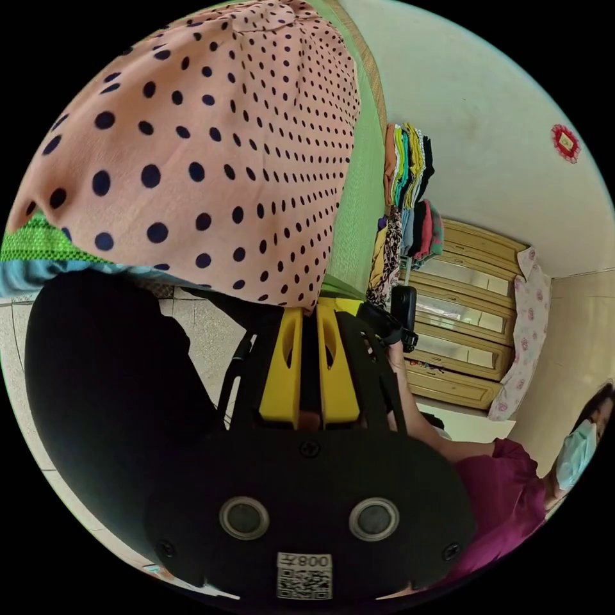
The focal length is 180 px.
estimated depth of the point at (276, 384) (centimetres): 7
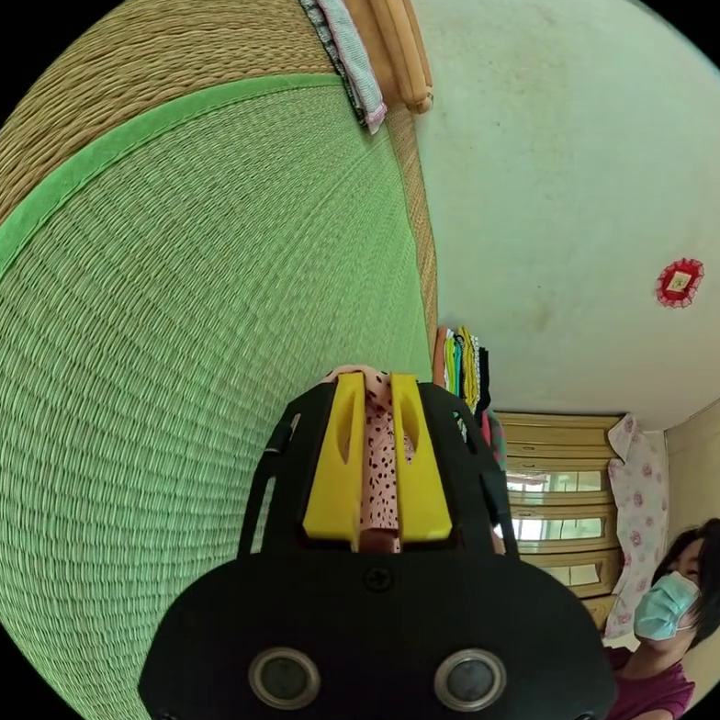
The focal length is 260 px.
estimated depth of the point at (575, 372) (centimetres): 158
